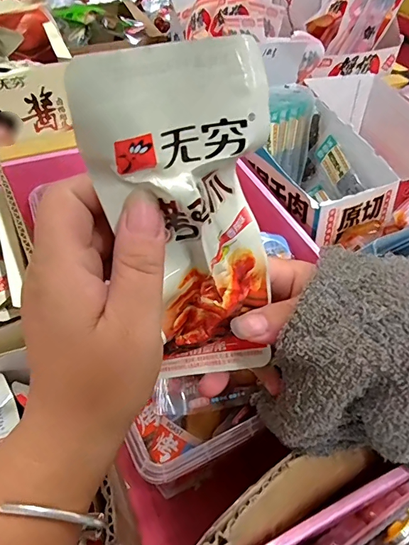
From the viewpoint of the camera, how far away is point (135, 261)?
0.150 metres

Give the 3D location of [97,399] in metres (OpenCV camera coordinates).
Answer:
(-0.040, 0.048, 0.152)

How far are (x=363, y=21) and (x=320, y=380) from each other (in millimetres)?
548

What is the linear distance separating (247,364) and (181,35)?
0.478m

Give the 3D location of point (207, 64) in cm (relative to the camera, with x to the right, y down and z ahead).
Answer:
(0.1, -7.5, 14.4)

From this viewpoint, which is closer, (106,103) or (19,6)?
(106,103)

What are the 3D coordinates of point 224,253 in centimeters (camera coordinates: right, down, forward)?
(0.9, -0.9, 18.7)

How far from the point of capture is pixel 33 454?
0.496ft

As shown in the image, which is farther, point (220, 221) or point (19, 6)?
point (19, 6)

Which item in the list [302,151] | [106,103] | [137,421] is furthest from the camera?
[302,151]

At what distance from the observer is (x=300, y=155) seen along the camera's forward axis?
495mm

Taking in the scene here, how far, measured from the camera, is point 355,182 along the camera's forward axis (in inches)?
17.47

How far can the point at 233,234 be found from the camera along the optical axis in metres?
0.183

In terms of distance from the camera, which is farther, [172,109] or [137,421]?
[137,421]

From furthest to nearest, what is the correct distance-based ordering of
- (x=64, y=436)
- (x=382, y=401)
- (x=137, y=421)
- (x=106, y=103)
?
(x=137, y=421)
(x=382, y=401)
(x=64, y=436)
(x=106, y=103)

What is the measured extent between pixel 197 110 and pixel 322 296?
0.099 meters

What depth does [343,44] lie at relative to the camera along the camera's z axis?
0.551 m

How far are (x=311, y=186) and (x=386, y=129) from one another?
152 mm

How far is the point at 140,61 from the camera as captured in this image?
131mm

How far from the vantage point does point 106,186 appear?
0.151m

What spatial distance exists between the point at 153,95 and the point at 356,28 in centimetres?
52.9

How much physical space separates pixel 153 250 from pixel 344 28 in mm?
531

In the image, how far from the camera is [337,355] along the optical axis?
0.173 m
